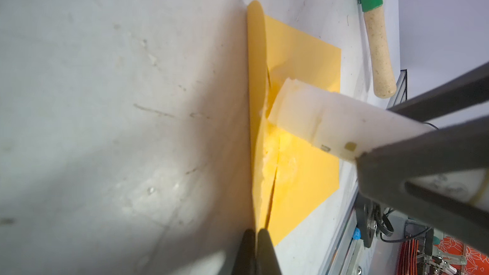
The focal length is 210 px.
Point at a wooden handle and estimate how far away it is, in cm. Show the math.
Location: (385, 85)
Endpoints: (371, 9), (386, 97)
Span in pixels = sqrt((386 - 371)^2 + (97 - 9)^2) = 89 px
Actual span: about 8.7 cm
Depth = focal length * actual span / span in pixels = 210 * 8.7 / 89 = 20.5 cm
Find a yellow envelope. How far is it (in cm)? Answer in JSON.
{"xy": [295, 170], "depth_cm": 12.7}
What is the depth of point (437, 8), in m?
0.412
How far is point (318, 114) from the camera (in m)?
0.088
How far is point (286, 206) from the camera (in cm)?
12.1
